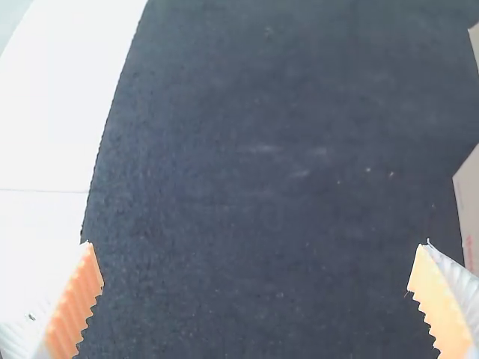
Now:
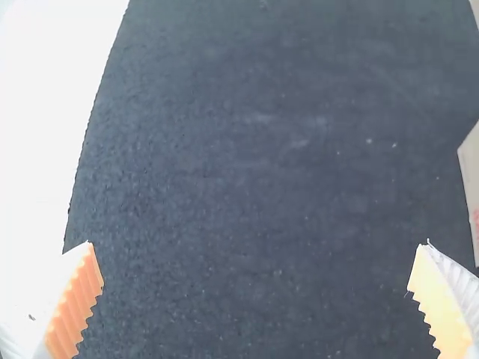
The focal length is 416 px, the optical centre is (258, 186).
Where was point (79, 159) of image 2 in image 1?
[91, 183]
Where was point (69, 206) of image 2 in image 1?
[81, 228]
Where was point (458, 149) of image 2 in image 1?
[453, 177]
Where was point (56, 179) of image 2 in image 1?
[68, 201]
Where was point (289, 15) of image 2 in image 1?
[293, 44]
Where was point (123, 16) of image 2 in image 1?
[132, 41]
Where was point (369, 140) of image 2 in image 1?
[368, 170]
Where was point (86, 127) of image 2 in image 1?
[97, 152]
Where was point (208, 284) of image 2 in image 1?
[214, 305]
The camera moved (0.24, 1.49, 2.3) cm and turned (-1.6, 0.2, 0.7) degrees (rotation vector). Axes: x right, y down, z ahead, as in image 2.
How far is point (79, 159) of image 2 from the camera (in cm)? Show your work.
In image 1: (91, 183)
Lens distortion: too large to triangulate
Depth ≈ 38.2 cm
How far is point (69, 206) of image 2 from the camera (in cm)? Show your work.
In image 1: (81, 228)
Lens distortion: too large to triangulate
Depth ≈ 37.5 cm
